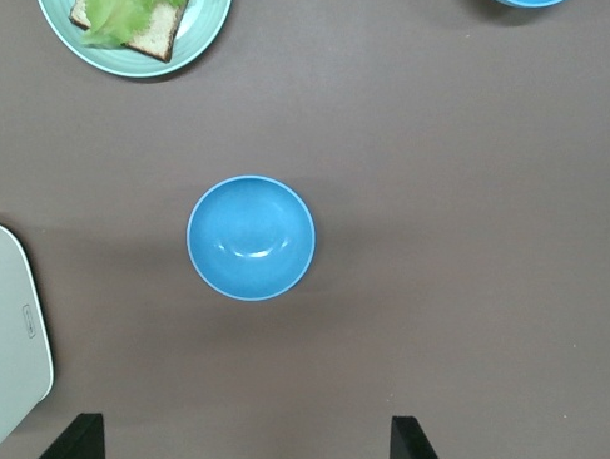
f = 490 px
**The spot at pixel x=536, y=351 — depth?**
approximately 606 mm

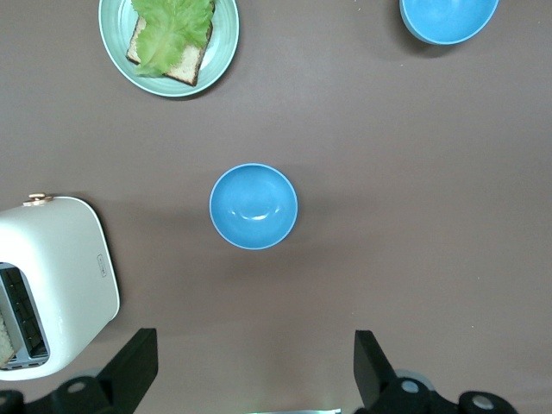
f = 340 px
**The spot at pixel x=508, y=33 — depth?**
approximately 501 mm

